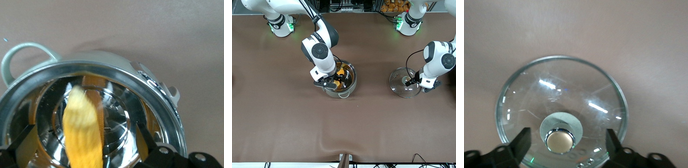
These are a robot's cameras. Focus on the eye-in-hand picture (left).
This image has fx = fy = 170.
Relative to my fingertips, how far to the side is the corn located at (83, 133)? Reply in plain English. Answer: For the corn located at (83, 133): 6 millimetres to the left.
What depth does the camera see the corn located at (83, 133) at? Reply in plain English. Answer: The corn located at (83, 133) sits about 186 millimetres away.
